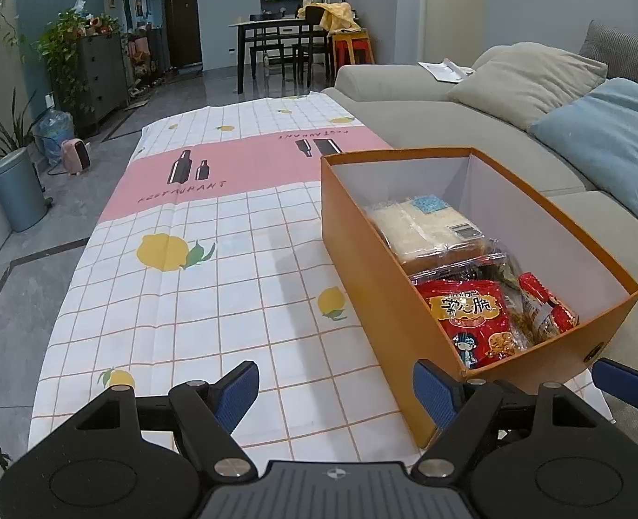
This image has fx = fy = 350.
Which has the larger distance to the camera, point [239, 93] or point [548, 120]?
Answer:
Point [239, 93].
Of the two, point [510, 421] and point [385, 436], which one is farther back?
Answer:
Point [385, 436].
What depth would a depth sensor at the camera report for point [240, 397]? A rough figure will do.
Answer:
Roughly 11 centimetres.
